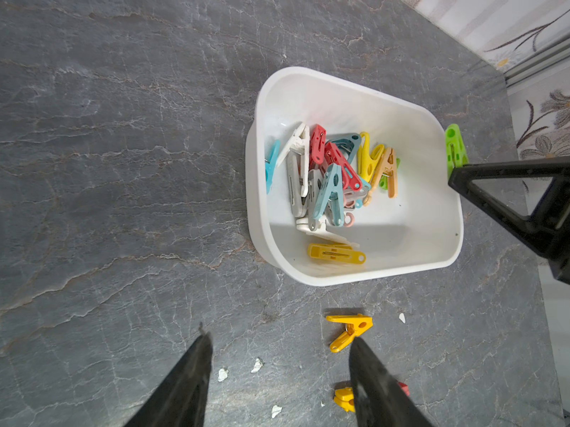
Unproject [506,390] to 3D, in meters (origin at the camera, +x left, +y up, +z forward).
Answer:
(-0.343, -0.258, 0.382)

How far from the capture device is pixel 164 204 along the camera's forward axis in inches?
7.46

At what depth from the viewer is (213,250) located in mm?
203

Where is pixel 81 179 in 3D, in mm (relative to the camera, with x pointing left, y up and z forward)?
(146, 23, 166)

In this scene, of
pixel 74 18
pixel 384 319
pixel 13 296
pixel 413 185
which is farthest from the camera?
pixel 413 185

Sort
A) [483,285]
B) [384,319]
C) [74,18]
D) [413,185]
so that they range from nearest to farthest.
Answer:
[74,18] → [384,319] → [413,185] → [483,285]

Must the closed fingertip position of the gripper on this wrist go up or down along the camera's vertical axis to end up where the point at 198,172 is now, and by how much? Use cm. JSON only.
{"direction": "up", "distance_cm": 8.3}

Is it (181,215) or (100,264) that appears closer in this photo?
(100,264)

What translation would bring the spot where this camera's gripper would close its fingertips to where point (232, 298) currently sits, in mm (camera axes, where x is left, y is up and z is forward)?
(42, -18, 108)

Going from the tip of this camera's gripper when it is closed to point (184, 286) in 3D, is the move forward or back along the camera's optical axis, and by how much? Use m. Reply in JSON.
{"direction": "forward", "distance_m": 0.092}

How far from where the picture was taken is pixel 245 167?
0.699 ft

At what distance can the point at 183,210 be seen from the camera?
196 mm

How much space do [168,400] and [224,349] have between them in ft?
0.472

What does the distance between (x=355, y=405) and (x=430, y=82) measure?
48.5 centimetres

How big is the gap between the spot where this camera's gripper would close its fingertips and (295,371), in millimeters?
153

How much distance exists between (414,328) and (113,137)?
371mm

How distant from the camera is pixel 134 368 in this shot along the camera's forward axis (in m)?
0.165

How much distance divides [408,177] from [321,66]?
6.82 inches

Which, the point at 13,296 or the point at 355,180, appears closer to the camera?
the point at 13,296

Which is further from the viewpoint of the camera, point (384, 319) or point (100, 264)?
point (384, 319)

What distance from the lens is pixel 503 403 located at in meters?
0.373

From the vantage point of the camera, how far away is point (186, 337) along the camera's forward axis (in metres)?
0.183

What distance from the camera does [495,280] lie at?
41.5cm

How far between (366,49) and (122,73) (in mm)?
314

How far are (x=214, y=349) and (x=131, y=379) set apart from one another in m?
0.058

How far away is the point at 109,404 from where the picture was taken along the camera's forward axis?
0.512 feet

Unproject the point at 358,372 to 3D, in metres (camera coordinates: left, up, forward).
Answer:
(-0.022, -0.046, 0.074)
